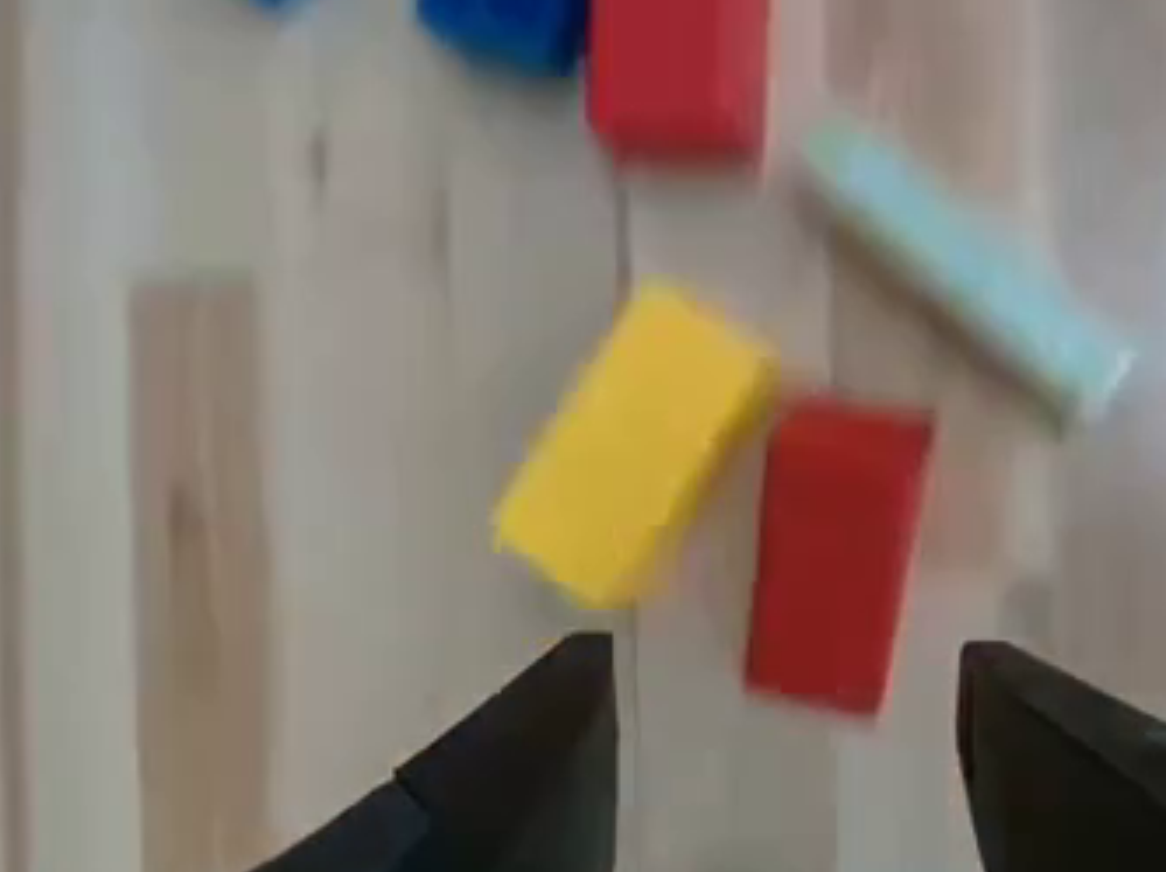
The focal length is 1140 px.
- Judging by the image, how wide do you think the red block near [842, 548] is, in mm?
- 30 millimetres.
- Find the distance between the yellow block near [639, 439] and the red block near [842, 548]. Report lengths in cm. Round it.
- 4 centimetres.
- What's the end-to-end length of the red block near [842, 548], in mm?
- 63 millimetres.
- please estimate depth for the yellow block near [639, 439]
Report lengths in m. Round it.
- 0.22 metres.
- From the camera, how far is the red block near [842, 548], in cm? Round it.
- 22 centimetres.
